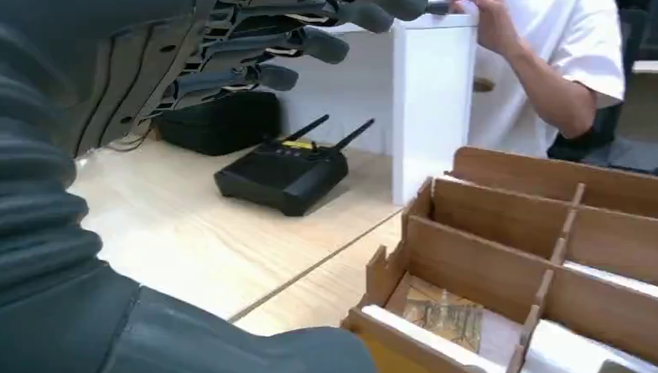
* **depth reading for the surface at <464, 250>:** 24.4cm
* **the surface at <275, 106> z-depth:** 83.4cm
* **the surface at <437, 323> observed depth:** 25.0cm
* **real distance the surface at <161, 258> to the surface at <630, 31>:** 118.3cm
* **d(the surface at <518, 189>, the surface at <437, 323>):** 12.0cm
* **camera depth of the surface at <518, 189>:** 27.7cm
